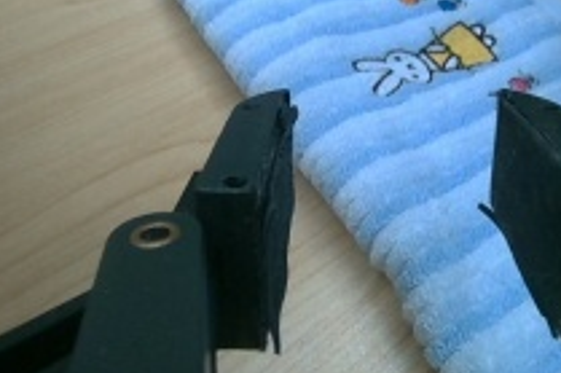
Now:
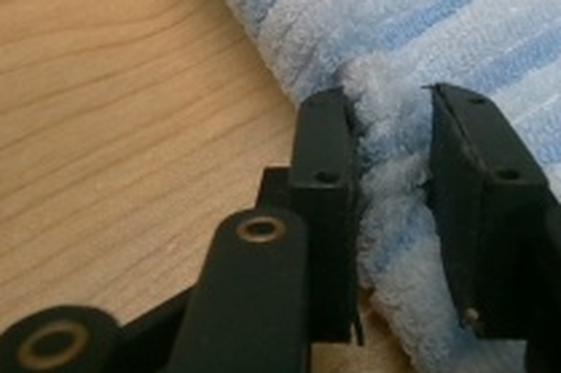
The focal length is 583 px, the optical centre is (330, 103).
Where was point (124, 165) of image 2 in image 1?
hidden
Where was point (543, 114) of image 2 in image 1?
hidden
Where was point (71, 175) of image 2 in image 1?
hidden
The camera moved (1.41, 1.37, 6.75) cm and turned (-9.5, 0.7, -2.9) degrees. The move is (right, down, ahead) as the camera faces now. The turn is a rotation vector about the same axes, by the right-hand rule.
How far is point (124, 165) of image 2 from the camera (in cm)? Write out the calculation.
Same point in image 1: hidden, so can't triangulate
Depth ≈ 11.1 cm
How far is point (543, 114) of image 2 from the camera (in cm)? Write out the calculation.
Same point in image 1: hidden, so can't triangulate
Depth ≈ 9.4 cm
